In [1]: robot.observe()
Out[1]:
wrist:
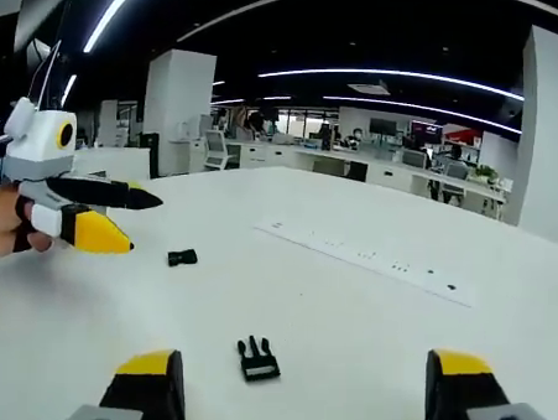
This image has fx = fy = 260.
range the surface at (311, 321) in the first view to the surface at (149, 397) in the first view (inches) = 4.9
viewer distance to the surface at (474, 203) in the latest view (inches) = 119.4
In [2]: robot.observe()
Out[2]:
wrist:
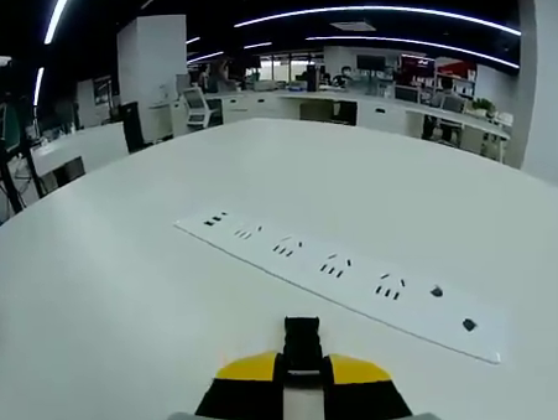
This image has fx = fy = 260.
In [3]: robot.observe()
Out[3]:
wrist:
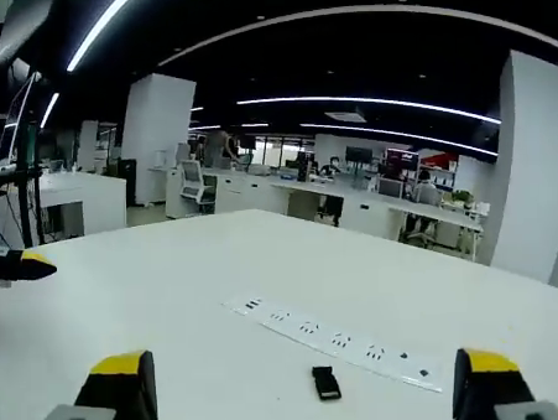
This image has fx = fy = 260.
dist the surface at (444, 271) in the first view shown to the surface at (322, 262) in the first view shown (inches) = 5.7
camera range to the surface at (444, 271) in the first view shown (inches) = 9.6
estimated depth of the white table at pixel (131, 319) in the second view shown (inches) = 5.7
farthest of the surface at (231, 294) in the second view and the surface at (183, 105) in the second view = surface at (183, 105) in the second view
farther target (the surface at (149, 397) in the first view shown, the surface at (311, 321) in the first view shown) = surface at (311, 321) in the first view shown
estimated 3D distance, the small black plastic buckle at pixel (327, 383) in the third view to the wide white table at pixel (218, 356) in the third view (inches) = 4.3
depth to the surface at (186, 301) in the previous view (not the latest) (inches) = 6.2
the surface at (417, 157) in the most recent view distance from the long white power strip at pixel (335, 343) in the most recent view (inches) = 170.8
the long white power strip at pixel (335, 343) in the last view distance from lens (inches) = 10.1
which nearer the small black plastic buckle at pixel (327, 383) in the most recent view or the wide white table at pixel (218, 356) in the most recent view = small black plastic buckle
